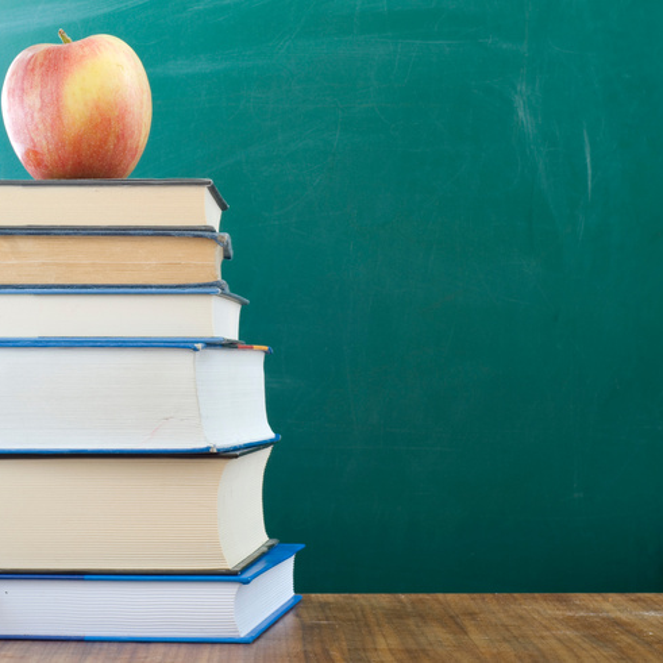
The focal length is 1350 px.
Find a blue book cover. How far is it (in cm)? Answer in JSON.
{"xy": [105, 604], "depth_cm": 65.3}
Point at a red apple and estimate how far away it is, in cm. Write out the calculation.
Pixel: (77, 108)
Opposite edges: (0, 104), (150, 111)
Size in pixels = √((150 − 0)² + (111 − 104)²) = 150 px
Actual size ≈ 8.0 cm
Distance = focal length × actual size ÷ size in pixels = 1350 × 8.0 ÷ 150 = 72.0 cm
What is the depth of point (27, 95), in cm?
71.6
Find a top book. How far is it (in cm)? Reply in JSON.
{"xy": [76, 204], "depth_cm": 67.9}
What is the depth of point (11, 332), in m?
0.673
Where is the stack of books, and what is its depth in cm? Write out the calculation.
Pixel: (93, 419)
Opposite edges: (65, 184), (126, 638)
Size in pixels = √((126 − 65)² + (638 − 184)²) = 458 px
Actual size ≈ 22.5 cm
Distance = focal length × actual size ÷ size in pixels = 1350 × 22.5 ÷ 458 = 66.3 cm
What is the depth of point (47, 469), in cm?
66.1
